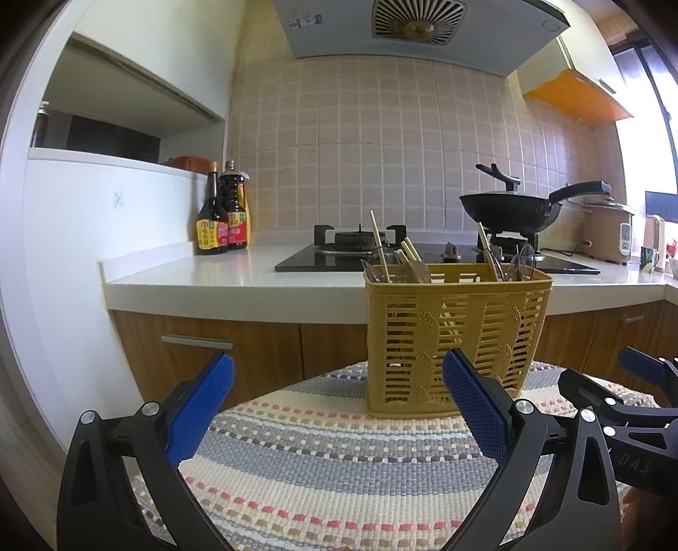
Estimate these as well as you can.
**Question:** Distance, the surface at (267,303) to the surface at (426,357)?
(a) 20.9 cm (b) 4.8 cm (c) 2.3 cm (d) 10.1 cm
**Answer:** a

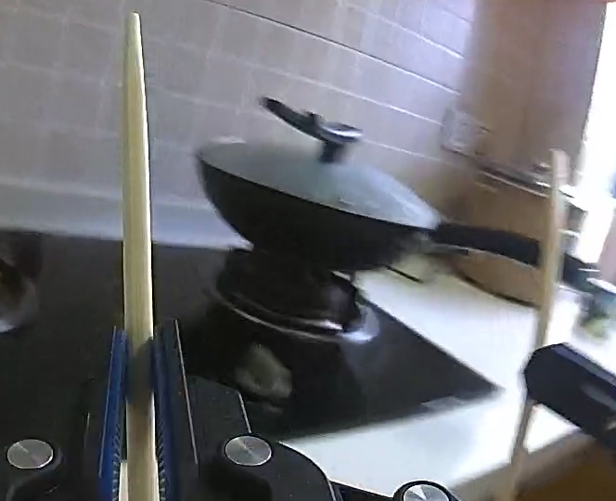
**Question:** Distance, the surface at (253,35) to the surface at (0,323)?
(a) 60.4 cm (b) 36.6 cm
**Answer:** a

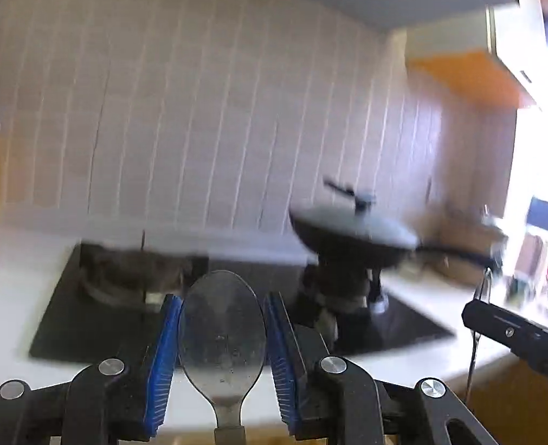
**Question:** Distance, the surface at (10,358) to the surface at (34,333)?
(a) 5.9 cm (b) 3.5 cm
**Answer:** a

